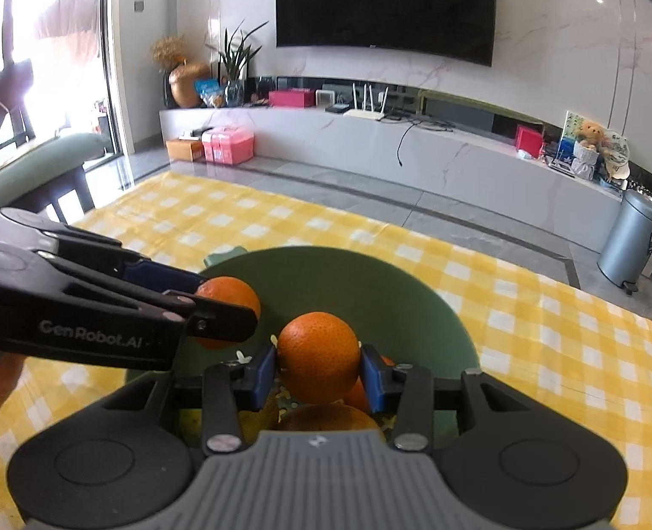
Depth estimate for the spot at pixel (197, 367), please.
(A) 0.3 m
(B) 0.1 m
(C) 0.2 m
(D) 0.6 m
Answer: C
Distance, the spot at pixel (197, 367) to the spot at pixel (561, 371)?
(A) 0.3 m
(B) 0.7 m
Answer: A
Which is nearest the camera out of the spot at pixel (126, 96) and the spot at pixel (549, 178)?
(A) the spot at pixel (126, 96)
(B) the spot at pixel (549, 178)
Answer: B
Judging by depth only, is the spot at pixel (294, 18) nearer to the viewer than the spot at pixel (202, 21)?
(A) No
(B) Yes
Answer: B
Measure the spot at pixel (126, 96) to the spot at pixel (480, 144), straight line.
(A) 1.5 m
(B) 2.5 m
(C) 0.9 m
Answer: B
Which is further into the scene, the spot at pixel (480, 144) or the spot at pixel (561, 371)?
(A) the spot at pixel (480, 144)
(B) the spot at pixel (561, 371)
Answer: A
